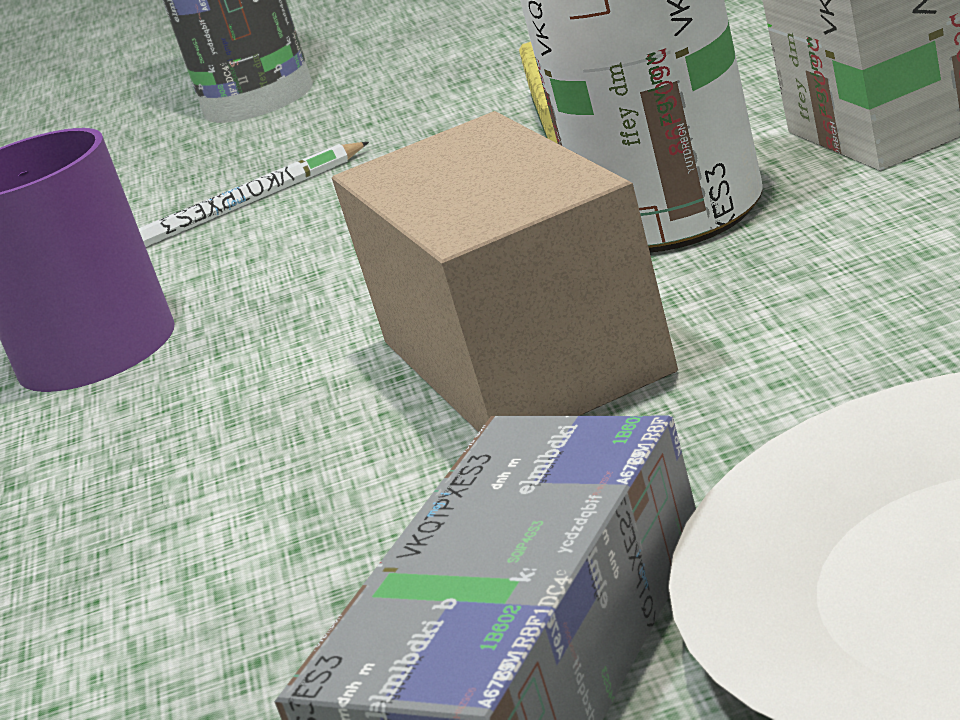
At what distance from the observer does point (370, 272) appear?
629mm

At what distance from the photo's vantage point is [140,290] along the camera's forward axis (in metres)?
0.700

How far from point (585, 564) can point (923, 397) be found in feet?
0.425

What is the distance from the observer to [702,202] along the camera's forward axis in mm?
651

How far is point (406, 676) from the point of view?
397mm

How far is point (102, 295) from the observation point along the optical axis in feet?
2.251

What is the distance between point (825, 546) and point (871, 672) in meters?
0.055

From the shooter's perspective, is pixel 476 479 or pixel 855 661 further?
pixel 476 479

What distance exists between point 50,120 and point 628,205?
0.621 metres

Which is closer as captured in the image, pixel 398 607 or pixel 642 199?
pixel 398 607

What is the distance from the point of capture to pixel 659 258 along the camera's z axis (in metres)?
0.658

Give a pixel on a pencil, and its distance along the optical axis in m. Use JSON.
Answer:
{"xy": [248, 192], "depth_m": 0.833}

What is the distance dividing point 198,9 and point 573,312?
0.460 meters

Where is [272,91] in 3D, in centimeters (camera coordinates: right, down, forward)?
(-11.5, -14.9, 96.0)

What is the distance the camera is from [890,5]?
65.0 centimetres

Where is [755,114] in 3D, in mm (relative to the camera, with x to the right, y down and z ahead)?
(121, -108, 764)

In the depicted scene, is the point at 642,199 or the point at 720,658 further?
the point at 642,199

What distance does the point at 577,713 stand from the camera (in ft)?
1.361
